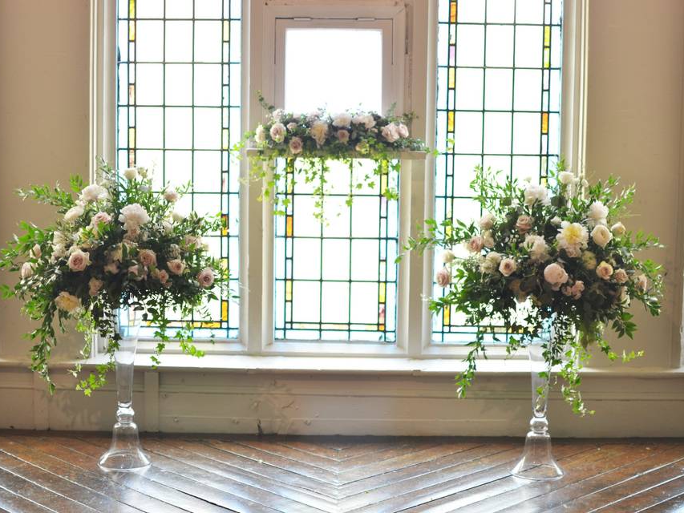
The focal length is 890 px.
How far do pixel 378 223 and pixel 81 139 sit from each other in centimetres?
167

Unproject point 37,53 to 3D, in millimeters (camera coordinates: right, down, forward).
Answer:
(-1600, -1067, 4655)

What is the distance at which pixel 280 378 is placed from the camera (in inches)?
187

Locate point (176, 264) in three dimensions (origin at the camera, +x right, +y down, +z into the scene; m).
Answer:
(-0.72, 0.04, 3.89)

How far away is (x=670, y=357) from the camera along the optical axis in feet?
15.5

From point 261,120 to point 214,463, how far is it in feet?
5.99

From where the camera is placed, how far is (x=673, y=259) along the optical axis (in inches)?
184

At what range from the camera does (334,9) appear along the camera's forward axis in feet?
15.9

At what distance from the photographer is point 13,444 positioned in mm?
4506

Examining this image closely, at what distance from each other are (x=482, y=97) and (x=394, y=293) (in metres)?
1.20

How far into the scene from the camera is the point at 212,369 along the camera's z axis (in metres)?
4.70

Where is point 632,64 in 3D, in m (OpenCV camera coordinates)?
(1.51, -1.00, 4.61)

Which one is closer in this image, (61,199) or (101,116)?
(61,199)

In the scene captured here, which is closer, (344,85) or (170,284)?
(170,284)

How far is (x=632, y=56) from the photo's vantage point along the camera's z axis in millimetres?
4610

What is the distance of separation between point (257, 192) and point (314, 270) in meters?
0.54

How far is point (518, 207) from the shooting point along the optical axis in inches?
154

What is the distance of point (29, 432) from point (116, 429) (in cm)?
82

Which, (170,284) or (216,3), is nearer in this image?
(170,284)

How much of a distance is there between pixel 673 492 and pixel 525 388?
40.2 inches

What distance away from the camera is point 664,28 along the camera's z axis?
460cm
